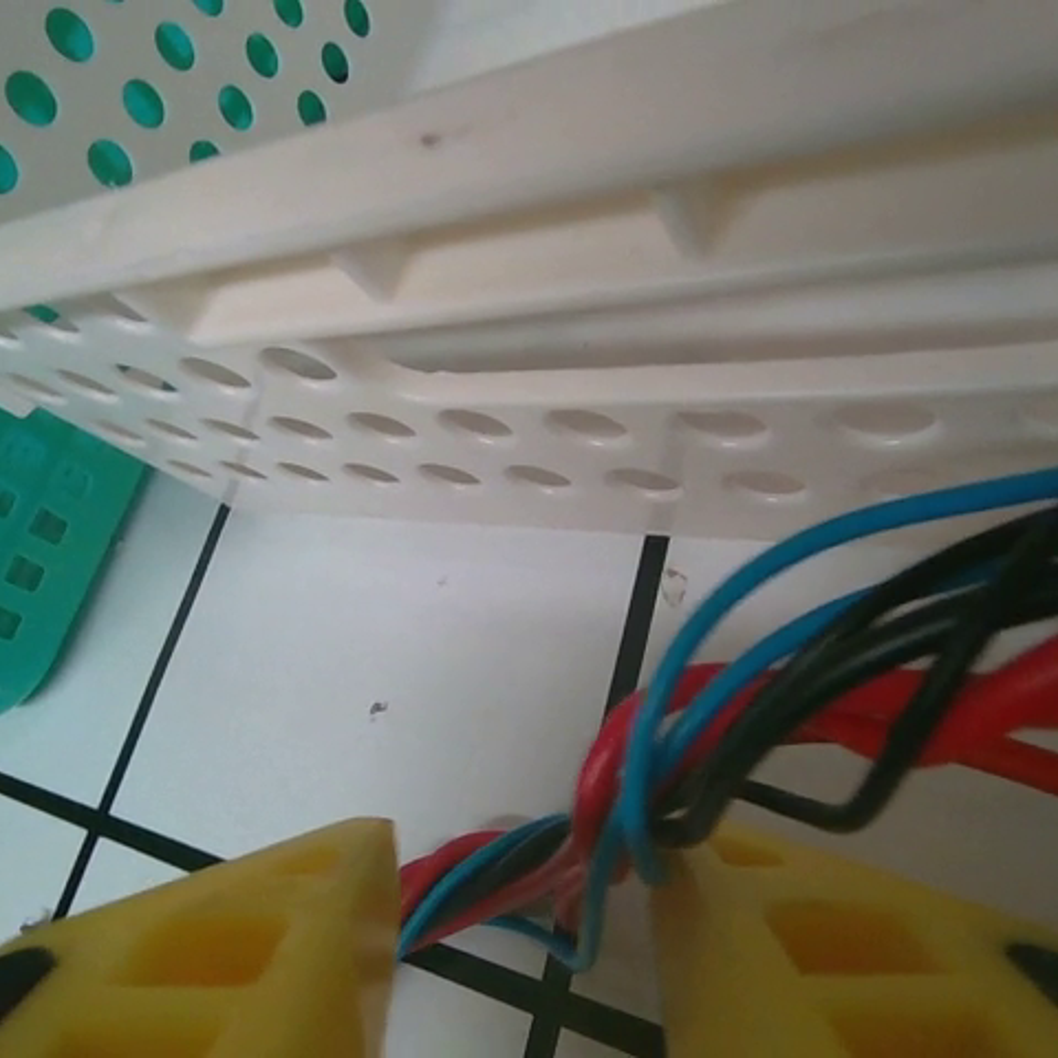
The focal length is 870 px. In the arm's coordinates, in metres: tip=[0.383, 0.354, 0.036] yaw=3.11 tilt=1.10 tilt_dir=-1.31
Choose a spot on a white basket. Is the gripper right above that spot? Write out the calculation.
White basket: pixel (759, 265)
Where the gripper would land: (589, 883)
Error right in the picture ≈ 0.043 m
Error up in the picture ≈ 0.018 m
Picture right, in the arm's axes = (cos(yaw), sin(yaw)) = (cos(3.11), sin(3.11)) = (-1.000, 0.032)
Picture up, in the arm's axes = (-sin(yaw), cos(yaw)) = (-0.032, -1.000)
Move = error right × picture right + error up × picture up = 0.043 × (-1.000, 0.032) + 0.018 × (-0.032, -1.000) = (-0.044, -0.017) m
Target = tip + move = (0.383, 0.354) + (-0.044, -0.017) = (0.339, 0.337) m
Distance to move = √((-0.044)² + (-0.017)²) = 0.047 m
Lined up (within 0.02 m)? 0.047 ≥ 0.02, so no
